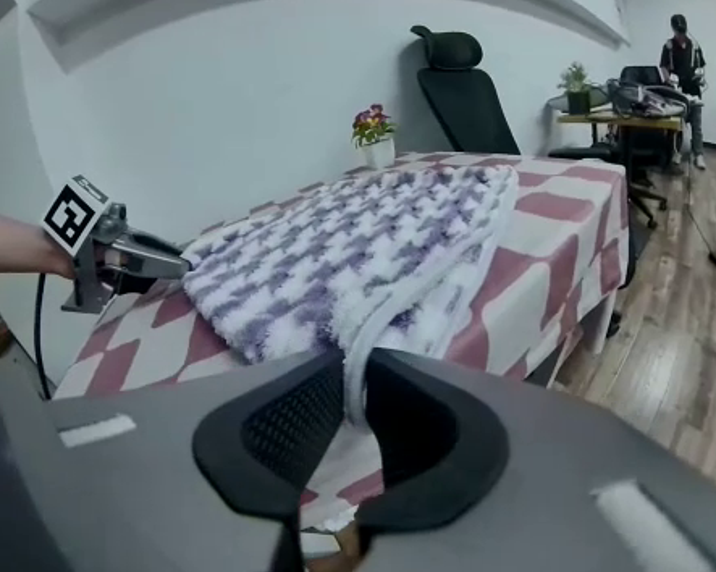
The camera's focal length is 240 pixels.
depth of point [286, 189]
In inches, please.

25.8 in.

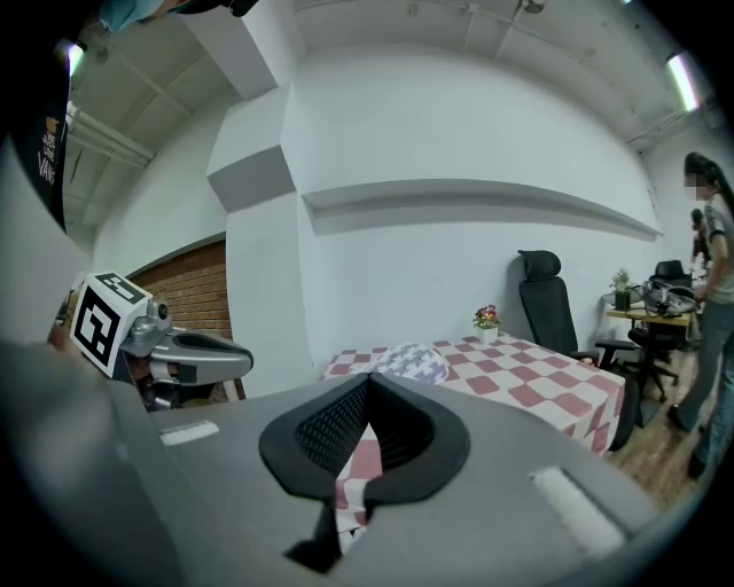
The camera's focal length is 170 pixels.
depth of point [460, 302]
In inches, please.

31.7 in.

